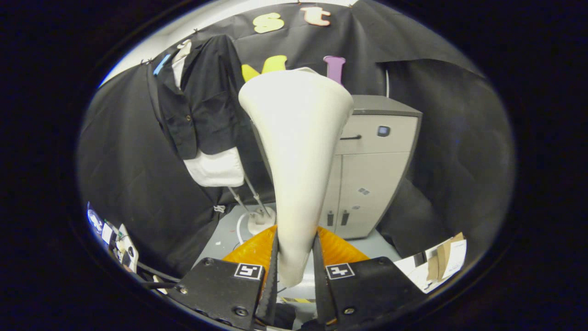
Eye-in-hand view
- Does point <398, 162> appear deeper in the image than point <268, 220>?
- no
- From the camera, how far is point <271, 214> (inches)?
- As far as I can tell, point <271, 214> is 14 inches from the camera.
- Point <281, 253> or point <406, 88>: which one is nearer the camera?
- Of point <281, 253> and point <406, 88>, the shallower in depth is point <281, 253>.
